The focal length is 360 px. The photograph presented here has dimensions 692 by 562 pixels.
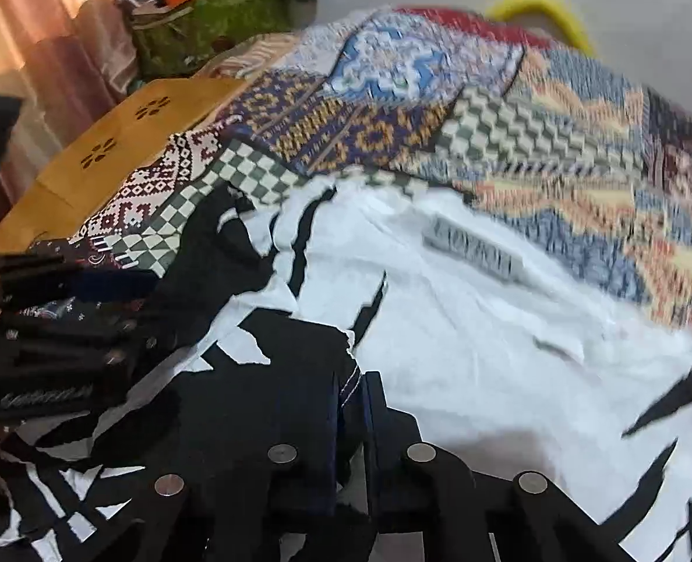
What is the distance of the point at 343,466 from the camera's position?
9.8 cm

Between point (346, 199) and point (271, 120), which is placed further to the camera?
point (271, 120)

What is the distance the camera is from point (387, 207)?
0.184m

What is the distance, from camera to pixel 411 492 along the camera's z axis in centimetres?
6.7

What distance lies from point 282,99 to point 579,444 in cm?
43.4

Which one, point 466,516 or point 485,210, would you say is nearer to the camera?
point 466,516

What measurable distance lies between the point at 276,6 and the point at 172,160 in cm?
127.6

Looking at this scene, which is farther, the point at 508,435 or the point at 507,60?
the point at 507,60

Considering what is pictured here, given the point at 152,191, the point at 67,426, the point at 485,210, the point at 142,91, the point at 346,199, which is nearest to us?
the point at 67,426

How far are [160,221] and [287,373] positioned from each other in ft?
0.885

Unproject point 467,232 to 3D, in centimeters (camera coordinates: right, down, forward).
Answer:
(5.5, -2.2, 15.6)

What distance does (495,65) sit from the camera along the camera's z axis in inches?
14.29

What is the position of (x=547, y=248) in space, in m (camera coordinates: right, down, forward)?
(0.116, -0.019, 0.183)

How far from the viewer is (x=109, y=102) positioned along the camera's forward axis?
3.829 ft

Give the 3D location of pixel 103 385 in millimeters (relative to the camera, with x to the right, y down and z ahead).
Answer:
(-82, 34, 98)

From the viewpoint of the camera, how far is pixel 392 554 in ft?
0.294

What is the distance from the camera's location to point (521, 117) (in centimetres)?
29.1

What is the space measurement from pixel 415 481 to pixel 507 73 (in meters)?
0.453

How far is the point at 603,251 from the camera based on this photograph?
0.168 m

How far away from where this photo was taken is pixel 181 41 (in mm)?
1067

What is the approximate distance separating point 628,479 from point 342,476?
9.9 cm

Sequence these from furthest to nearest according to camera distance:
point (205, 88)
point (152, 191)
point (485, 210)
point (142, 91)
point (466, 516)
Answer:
point (142, 91) → point (205, 88) → point (152, 191) → point (485, 210) → point (466, 516)

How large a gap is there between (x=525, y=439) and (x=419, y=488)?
0.178ft
